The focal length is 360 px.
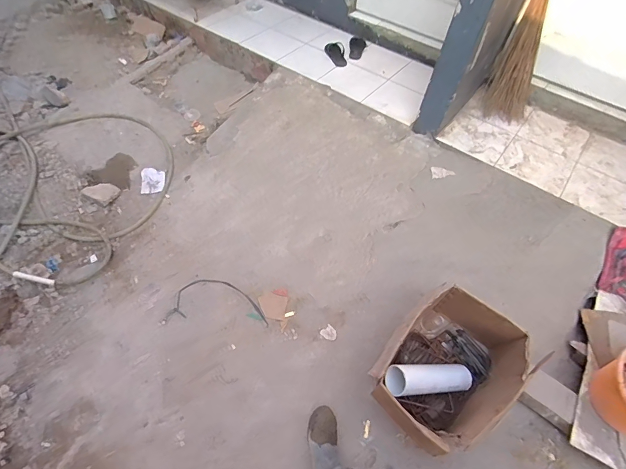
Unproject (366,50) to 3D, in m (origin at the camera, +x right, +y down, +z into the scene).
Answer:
(0.330, -1.146, 2.225)

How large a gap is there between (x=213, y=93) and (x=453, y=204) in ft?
5.302

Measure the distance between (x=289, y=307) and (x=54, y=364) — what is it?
3.035 feet

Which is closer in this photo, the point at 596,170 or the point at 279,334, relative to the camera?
the point at 279,334

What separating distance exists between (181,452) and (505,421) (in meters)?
1.144

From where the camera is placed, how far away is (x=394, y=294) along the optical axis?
1578 millimetres

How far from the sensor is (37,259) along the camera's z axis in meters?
1.603

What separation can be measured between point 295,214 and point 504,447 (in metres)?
1.232

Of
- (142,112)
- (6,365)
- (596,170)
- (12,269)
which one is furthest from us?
(142,112)

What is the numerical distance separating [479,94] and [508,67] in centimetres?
20.6

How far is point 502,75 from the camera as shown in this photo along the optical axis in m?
1.873

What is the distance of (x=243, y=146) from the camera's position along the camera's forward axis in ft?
6.297

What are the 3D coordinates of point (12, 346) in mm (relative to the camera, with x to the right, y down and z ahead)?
(-1186, 441, 1389)

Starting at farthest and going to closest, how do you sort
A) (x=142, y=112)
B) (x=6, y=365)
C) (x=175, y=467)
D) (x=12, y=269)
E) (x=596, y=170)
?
(x=142, y=112) > (x=596, y=170) > (x=12, y=269) > (x=6, y=365) > (x=175, y=467)

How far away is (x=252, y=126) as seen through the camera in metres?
1.962

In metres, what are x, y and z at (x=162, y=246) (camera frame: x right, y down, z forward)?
(-0.716, 0.059, 1.688)

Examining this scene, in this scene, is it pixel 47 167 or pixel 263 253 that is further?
pixel 47 167

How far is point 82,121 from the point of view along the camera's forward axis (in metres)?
2.040

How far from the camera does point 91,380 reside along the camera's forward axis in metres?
1.327

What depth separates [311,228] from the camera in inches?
67.72

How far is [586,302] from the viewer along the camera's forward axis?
147.3 centimetres

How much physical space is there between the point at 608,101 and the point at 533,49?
1.907 feet

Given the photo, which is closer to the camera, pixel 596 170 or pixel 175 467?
pixel 175 467
